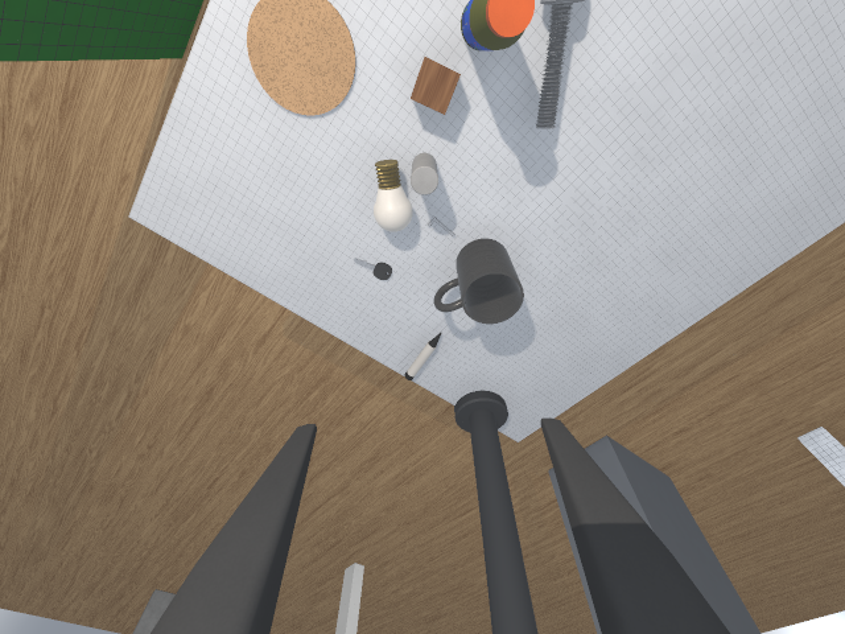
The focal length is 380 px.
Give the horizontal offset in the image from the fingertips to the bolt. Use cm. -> Right by 12.4 cm.
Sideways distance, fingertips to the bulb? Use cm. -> Left by 3.3 cm.
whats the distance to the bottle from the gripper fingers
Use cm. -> Roughly 26.3 cm.
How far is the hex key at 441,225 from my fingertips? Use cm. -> Roughly 36.4 cm.
